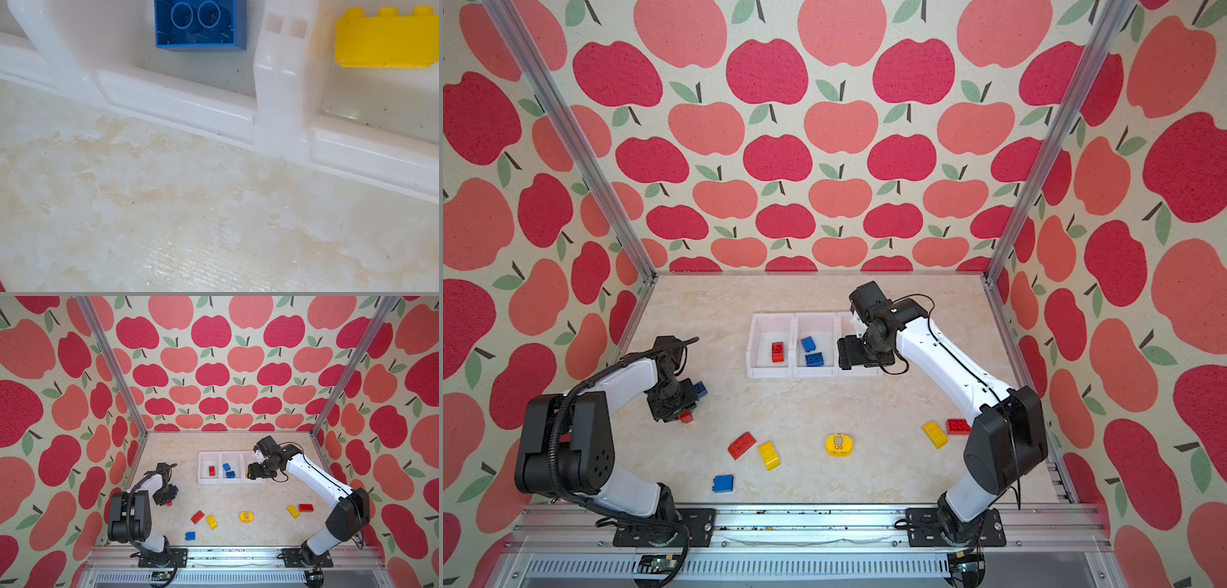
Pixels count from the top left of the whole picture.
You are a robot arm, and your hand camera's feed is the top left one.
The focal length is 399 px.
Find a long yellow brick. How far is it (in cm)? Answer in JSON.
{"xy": [388, 37], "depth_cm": 18.6}
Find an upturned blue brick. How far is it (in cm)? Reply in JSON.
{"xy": [200, 14], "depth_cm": 21.6}
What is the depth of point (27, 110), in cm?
28.3
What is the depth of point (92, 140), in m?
0.274
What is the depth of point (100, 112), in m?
0.269
